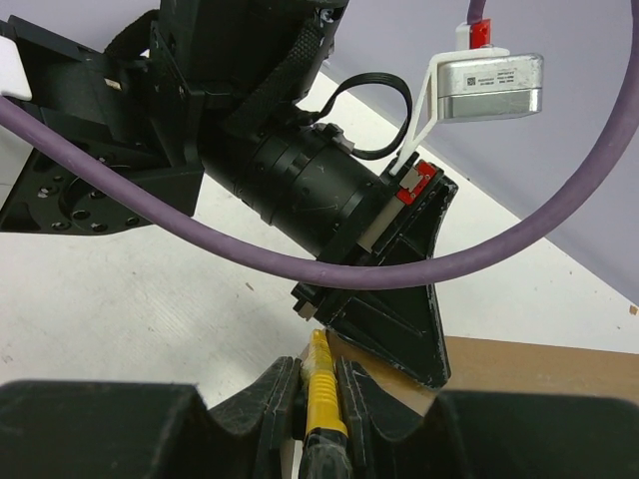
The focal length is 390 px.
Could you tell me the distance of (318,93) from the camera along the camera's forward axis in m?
0.59

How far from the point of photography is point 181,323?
1.289 ft

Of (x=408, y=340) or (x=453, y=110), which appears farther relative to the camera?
(x=408, y=340)

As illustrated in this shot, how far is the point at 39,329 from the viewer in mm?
367

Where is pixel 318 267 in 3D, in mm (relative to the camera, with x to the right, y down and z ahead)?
(0, 9, 115)

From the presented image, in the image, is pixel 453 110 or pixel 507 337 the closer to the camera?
pixel 453 110

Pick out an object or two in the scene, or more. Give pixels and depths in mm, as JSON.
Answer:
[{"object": "yellow utility knife", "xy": [321, 394], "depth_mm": 98}]

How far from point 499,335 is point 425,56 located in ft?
1.29

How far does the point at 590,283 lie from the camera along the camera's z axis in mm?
511

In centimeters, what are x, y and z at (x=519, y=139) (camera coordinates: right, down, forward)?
(28.2, -13.8, 54.5)

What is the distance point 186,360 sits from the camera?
37.8cm

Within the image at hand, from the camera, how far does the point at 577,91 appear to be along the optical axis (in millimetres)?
461

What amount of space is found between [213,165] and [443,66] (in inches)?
4.59

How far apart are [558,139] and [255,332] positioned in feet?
1.49

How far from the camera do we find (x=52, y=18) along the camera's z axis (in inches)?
20.99

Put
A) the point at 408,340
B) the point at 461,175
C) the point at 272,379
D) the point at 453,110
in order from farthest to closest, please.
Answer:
the point at 461,175
the point at 408,340
the point at 453,110
the point at 272,379

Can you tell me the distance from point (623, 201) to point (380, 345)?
47.9cm

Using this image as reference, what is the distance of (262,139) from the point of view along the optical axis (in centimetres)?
18.8
